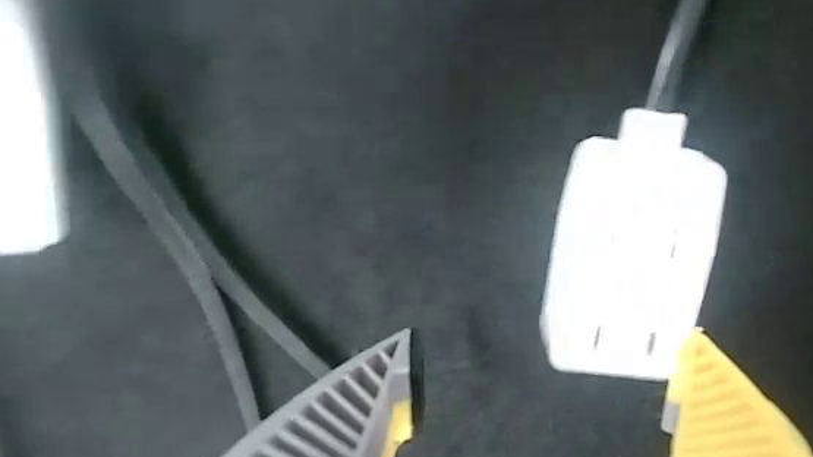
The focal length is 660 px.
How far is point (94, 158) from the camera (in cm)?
14.9
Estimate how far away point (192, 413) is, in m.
0.175
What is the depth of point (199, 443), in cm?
17.9
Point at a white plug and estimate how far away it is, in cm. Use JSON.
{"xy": [639, 216], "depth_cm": 12.9}
